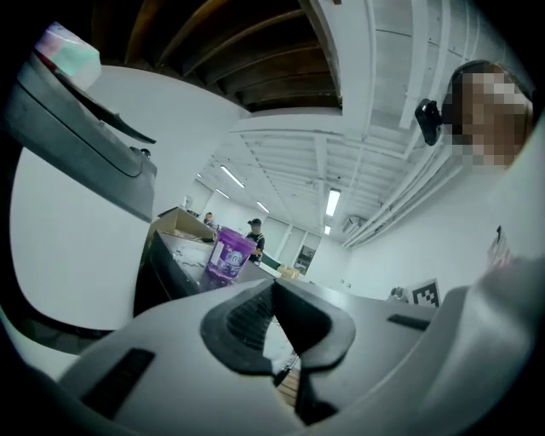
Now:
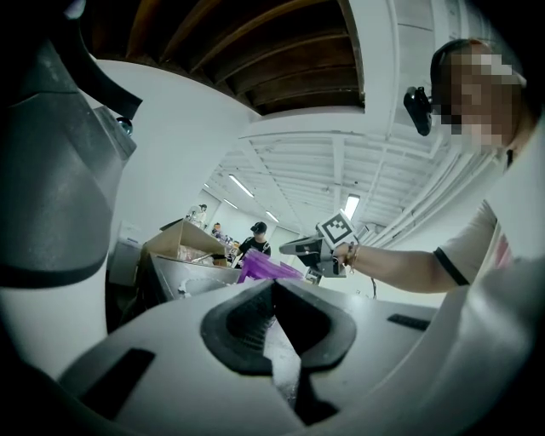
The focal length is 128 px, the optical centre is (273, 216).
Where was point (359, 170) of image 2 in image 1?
[340, 167]
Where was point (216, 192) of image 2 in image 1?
[209, 181]
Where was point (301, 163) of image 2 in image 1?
[288, 157]
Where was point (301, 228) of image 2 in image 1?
[290, 219]
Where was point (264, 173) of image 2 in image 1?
[254, 165]
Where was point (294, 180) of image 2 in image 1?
[282, 173]
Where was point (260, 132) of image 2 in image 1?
[249, 128]
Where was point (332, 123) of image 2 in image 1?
[313, 123]
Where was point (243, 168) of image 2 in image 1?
[235, 159]
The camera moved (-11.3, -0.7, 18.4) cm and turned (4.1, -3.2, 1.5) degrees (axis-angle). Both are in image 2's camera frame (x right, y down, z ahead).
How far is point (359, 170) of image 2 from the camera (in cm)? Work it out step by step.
Match in image 1: (340, 167)
Lens distortion: too large to triangulate
Estimated depth ≈ 170.7 cm
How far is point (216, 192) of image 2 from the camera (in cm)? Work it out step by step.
Match in image 1: (209, 181)
Lens distortion: small
Without the rotation = (209, 181) rotated by (-4.1, 3.2, -1.5) degrees = (218, 193)
Parallax in x = 218 - 216 = 2 px, too small to triangulate
Estimated depth ≈ 471.1 cm
